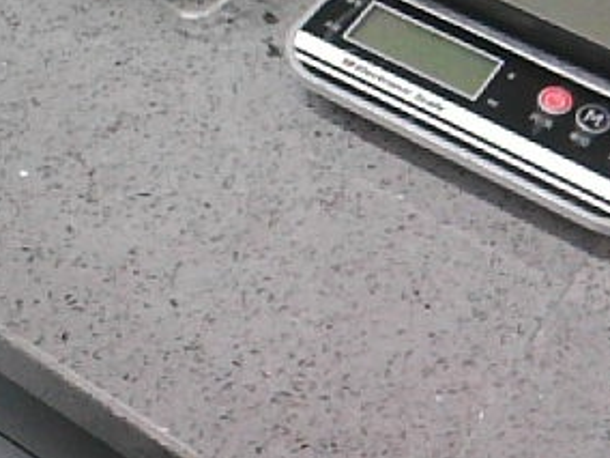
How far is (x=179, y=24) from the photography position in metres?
0.415

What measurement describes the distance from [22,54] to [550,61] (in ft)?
0.637

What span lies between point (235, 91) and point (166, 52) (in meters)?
0.033

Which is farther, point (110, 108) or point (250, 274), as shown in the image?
point (110, 108)

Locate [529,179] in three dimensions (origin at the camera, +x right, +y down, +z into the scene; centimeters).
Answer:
(7.3, -1.6, 34.3)

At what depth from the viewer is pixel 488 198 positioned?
1.198 ft

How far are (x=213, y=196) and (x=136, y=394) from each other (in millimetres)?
78

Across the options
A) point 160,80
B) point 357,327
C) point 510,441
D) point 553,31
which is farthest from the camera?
point 160,80

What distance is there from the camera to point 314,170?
14.65 inches

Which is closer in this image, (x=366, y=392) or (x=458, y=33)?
(x=366, y=392)

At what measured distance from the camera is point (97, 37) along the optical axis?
410 mm

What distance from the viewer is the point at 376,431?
0.314 meters

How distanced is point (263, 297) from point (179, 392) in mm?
42

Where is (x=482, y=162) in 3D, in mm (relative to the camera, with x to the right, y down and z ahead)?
(59, -22, 347)

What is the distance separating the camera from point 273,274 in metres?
0.347

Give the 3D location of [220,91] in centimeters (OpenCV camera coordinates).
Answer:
(-3.1, -5.0, 39.5)

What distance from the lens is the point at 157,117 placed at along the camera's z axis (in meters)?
0.387

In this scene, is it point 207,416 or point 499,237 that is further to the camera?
point 499,237

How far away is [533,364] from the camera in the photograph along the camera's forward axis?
327 millimetres

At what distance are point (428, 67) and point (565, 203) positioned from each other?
0.235 ft

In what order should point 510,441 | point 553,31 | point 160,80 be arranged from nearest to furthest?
point 510,441
point 553,31
point 160,80

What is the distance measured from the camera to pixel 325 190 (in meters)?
0.367

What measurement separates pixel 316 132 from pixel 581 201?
99 mm
